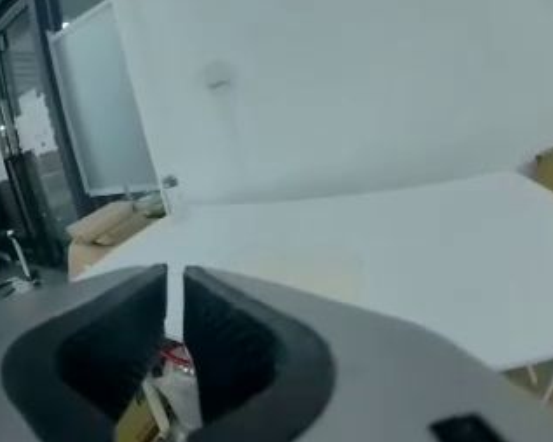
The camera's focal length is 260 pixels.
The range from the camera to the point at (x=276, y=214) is 89.2 centimetres.
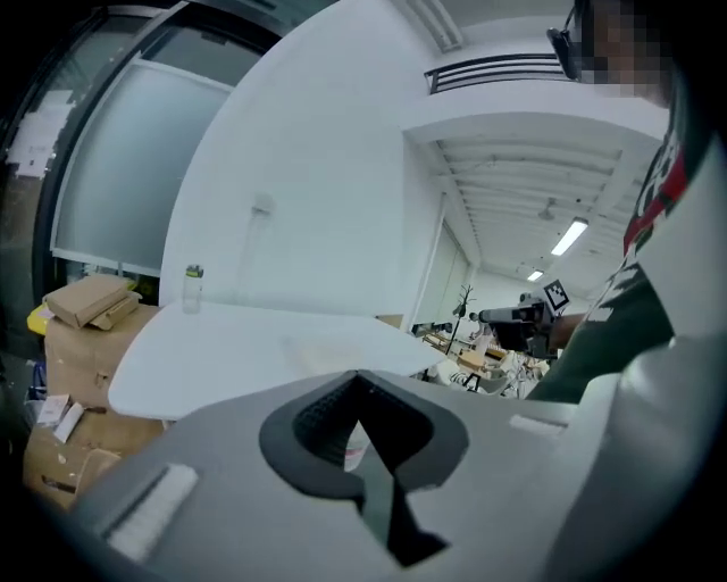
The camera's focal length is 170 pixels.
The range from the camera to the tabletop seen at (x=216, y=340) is 41.2 centimetres.
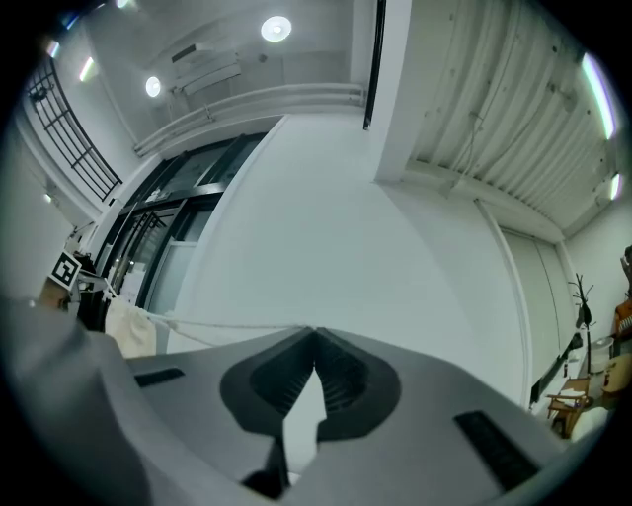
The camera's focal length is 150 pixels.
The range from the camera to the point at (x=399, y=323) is 59.9 centimetres.
